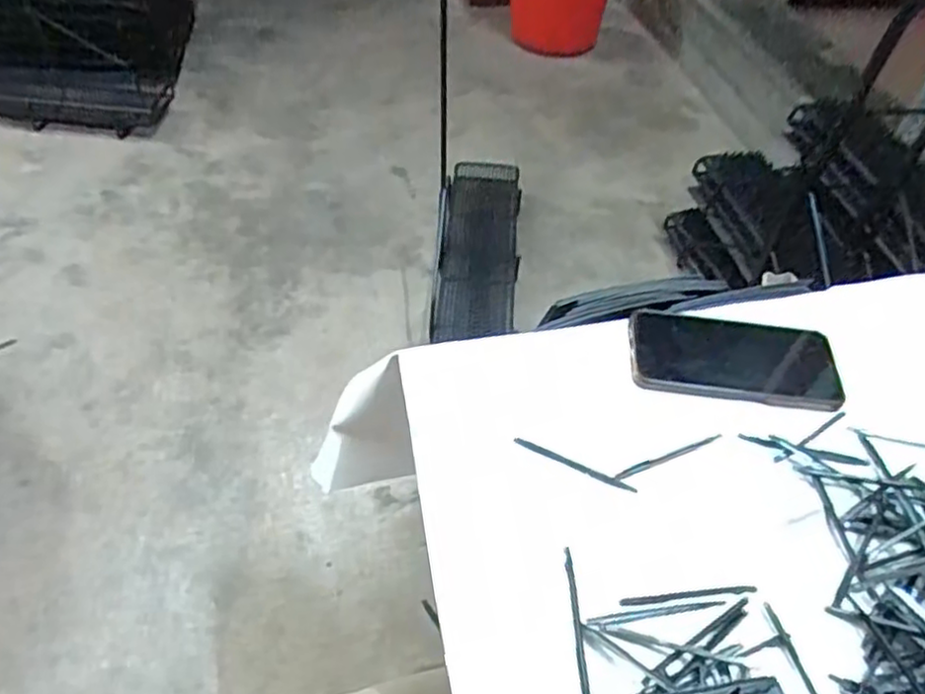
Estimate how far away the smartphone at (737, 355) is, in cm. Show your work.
Edge pixels: (630, 349), (840, 376)
Physical span parallel to the image plane ≈ 17.1 cm
Span in pixels = sqrt((840 - 630)^2 + (376 - 349)^2) = 212 px
Focal length ≈ 700 px
Distance from the camera = focal length * physical span / span in pixels = 700 * 17.1 / 212 = 56.5 cm
